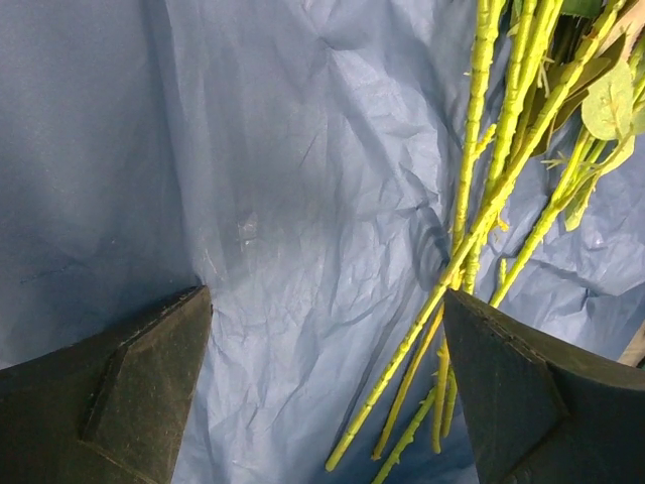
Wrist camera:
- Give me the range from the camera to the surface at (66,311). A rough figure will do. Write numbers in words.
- Thirteen centimetres
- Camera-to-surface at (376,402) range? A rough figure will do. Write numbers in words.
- Twenty-four centimetres
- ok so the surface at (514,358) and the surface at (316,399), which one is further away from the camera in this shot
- The surface at (316,399)
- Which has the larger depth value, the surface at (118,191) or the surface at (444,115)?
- The surface at (444,115)
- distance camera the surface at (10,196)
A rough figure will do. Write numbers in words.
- Eleven centimetres
